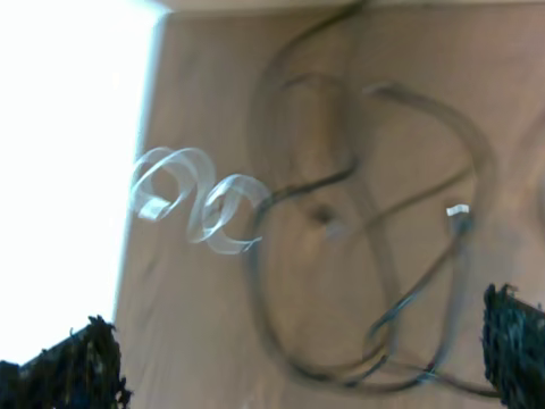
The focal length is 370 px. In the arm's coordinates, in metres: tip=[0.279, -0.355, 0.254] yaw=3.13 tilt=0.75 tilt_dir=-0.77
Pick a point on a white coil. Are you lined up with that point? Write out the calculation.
White coil: at (184, 163)
Where the gripper would land if it went straight down: (462, 259)
Offset right in the picture ≈ -0.347 m
Offset up in the picture ≈ 0.113 m
Picture right, in the arm's axes = (cos(yaw), sin(yaw)) = (cos(3.13), sin(3.13)) = (-1.000, 0.012)
Picture up, in the arm's axes = (-sin(yaw), cos(yaw)) = (-0.012, -1.000)
Move = offset right · picture right + offset up · picture up = -0.347 · (-1.000, 0.012) + 0.113 · (-0.012, -1.000) = (0.346, -0.117) m
Target = tip + move = (0.279, -0.355) + (0.346, -0.117) = (0.625, -0.472) m
Length of the move = √(0.346² + (-0.117)²) = 0.365 m
Lined up (within 0.02 m)? 0.365 ≥ 0.02, so no
